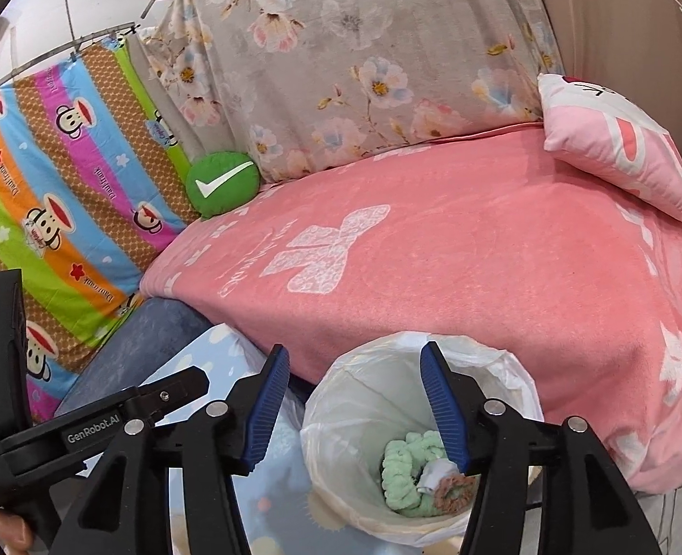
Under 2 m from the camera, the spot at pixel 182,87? Yes.
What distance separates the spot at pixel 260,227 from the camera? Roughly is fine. 0.88 m.
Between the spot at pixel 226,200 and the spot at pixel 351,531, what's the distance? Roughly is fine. 1.28 m.
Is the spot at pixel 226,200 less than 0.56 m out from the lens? No.
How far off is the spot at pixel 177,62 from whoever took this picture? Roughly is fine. 0.86 m.
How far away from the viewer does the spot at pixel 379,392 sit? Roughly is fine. 0.40 m.
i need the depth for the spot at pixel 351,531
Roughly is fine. 0.21 m.
